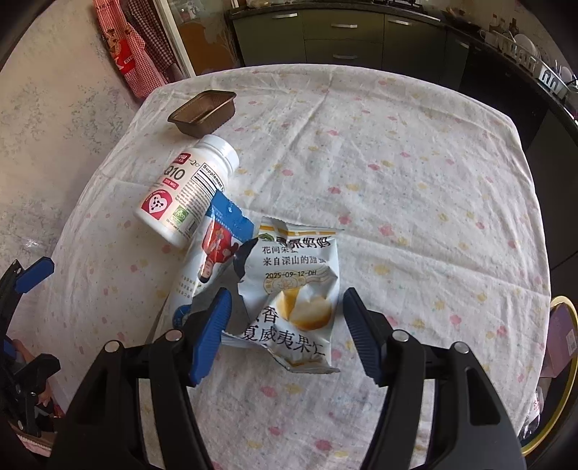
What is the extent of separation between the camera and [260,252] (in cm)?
11.3

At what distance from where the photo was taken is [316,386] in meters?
0.10

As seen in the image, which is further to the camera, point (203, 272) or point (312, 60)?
point (312, 60)

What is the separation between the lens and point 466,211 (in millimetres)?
134

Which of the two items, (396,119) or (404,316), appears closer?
(404,316)

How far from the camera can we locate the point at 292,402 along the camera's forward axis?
0.10 metres

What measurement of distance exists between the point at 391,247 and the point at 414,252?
18 millimetres

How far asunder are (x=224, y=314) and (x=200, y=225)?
5.1 cm

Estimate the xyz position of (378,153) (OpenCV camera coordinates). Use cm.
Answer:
(7.9, -7.2, 17.0)

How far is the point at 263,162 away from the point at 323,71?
0.527 ft

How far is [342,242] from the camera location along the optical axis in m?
0.14

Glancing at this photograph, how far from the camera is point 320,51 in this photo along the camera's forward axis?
949mm

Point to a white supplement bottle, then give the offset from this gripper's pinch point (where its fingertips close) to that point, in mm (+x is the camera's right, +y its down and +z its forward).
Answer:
[188,190], offset (-64, -66, 1)

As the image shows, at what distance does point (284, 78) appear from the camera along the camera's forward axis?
23.4cm

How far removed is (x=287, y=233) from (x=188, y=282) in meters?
0.06

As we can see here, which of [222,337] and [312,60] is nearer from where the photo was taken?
[222,337]

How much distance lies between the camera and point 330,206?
0.501ft

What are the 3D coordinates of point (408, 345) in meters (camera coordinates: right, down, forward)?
(0.045, 0.040, 0.066)

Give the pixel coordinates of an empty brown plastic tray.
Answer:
(204, 114)
